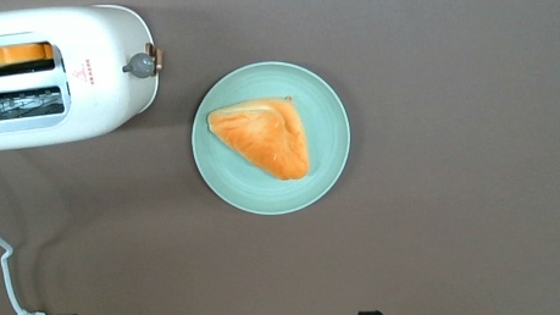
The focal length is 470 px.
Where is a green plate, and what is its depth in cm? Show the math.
Pixel: (328, 166)
Opposite edges: (192, 137), (350, 137)
Span in pixels = 350 − 192 = 158 px
True span ≈ 20.2 cm
Depth = focal length × true span ÷ span in pixels = 470 × 20.2 ÷ 158 = 60.1 cm
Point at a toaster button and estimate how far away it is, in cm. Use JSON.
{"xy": [143, 64], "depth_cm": 45.1}
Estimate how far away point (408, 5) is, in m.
0.57
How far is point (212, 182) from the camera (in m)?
0.61
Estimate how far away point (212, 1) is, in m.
0.57
